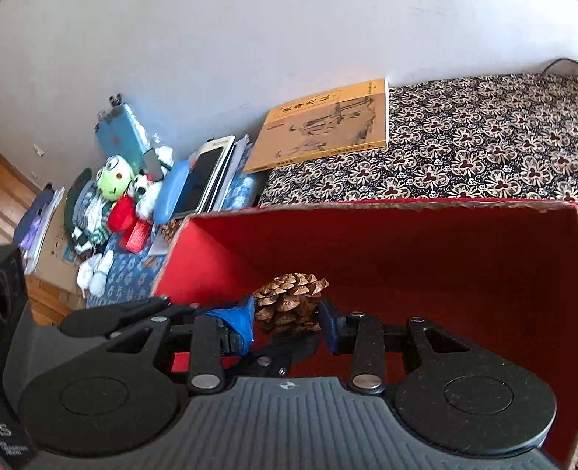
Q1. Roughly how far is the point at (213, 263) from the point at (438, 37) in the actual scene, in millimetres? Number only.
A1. 452

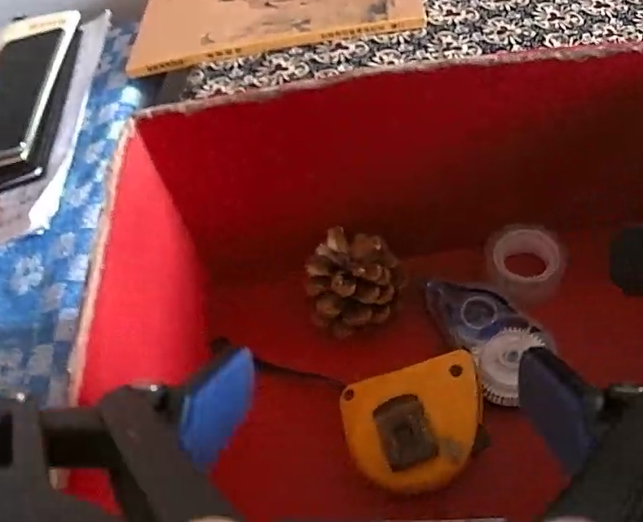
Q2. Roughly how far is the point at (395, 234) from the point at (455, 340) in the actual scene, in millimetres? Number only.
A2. 63

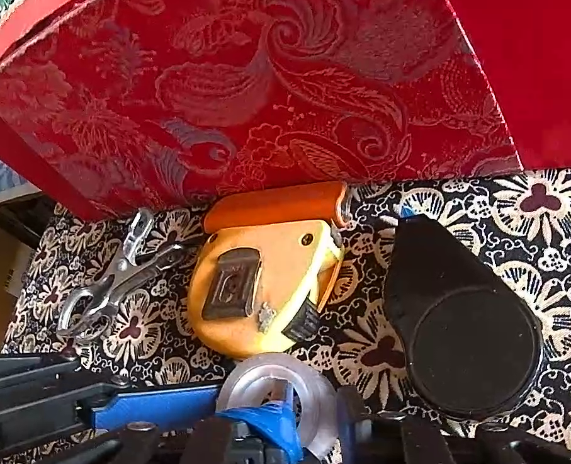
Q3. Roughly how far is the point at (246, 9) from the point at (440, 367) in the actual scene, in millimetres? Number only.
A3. 123

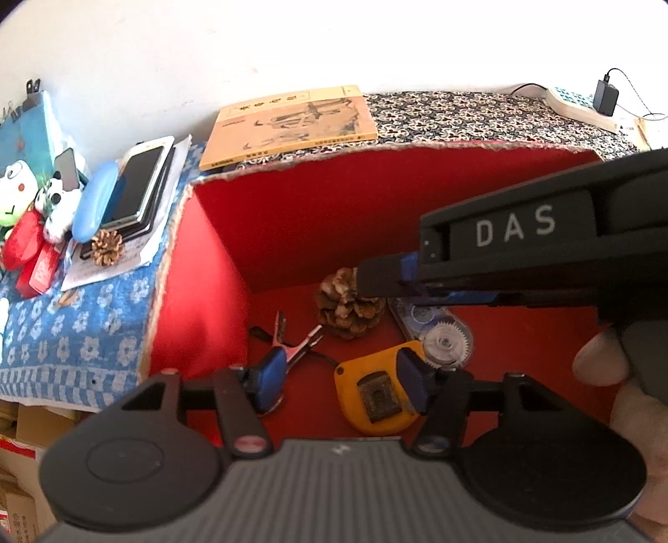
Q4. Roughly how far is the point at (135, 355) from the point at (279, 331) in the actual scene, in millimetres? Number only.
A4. 164

